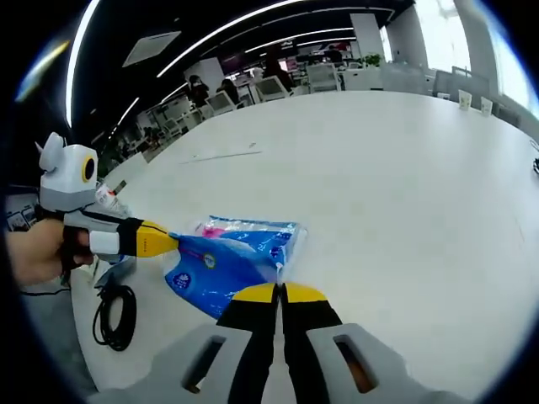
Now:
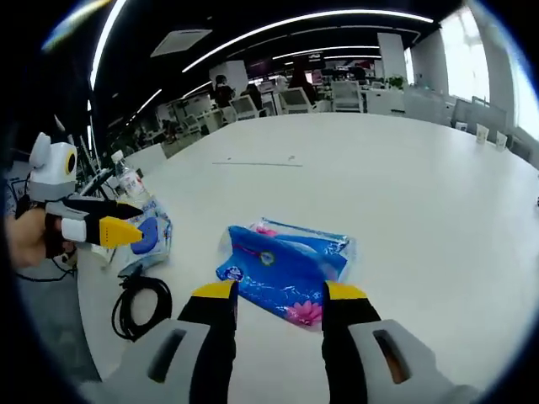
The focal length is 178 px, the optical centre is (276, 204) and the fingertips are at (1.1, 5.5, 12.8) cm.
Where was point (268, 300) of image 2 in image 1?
[212, 305]
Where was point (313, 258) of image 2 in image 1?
[249, 258]
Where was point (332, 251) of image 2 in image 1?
[271, 246]
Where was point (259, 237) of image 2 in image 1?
[202, 240]
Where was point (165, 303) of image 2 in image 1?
[130, 308]
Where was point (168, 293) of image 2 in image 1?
[134, 298]
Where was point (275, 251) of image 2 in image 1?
[215, 253]
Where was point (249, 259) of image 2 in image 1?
[195, 263]
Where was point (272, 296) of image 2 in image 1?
[216, 301]
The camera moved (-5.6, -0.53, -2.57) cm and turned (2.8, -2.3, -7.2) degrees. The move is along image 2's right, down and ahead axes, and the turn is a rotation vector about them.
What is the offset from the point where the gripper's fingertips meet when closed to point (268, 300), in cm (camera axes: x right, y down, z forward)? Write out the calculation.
Same point in image 1: (212, 305)
Lens distortion: too large to triangulate
Estimated depth ≈ 15.3 cm
Right of the camera ≈ -0.8 cm
Down from the camera ≈ 9.1 cm
Offset = (right, down, depth) − fingertips = (-0.8, 9.1, 15.3) − (1.1, 5.5, 12.8) = (-1.9, 3.6, 2.5) cm
Between the fingers? no
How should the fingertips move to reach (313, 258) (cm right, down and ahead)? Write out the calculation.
Same point in image 1: (249, 258)
Lens distortion: small
Without the rotation = (249, 258) rotated by (-2.8, 2.3, 7.2) degrees = (249, 264)
Parallax in x = 249 − 313 = -64 px
Pixels from centre = 249 − 276 = -27 px
Depth = (focal length × move right − pixels from centre × move ahead) ÷ parallax = (178 × (-5.6) − (-27) × (-2.57)) ÷ (-64) = (-996.8 − 69.39) ÷ (-64) = -1066.19 ÷ (-64) = 16.7 cm
Right of the camera ≈ 3.6 cm
Down from the camera ≈ 5.3 cm
Offset = (right, down, depth) − fingertips = (3.6, 5.3, 16.7) − (1.1, 5.5, 12.8) = (2.5, -0.2, 3.9) cm
Between the fingers? no
